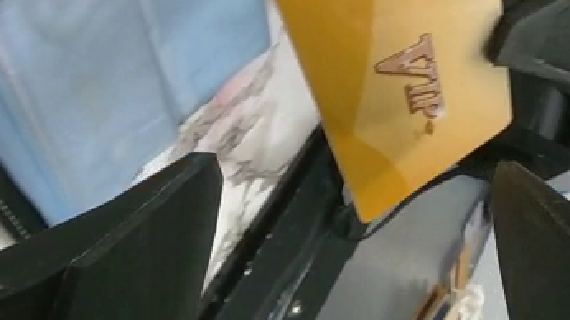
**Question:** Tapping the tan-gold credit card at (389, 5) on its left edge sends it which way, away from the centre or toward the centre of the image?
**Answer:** away from the centre

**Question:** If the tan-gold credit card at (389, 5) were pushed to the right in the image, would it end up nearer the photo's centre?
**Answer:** no

